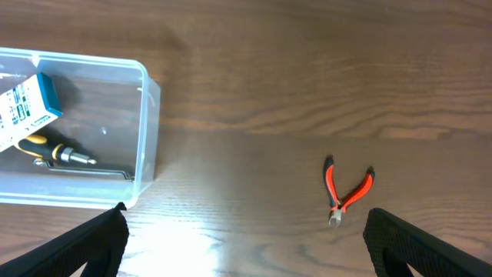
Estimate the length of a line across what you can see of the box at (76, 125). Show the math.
Physical span ≈ 18.6 cm
Opposite edges: (72, 206), (81, 55)
Span in pixels = √((81 - 72)² + (206 - 55)²) = 151 px
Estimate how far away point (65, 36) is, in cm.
40.0
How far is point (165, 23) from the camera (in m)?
0.41
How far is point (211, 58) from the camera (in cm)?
40.7
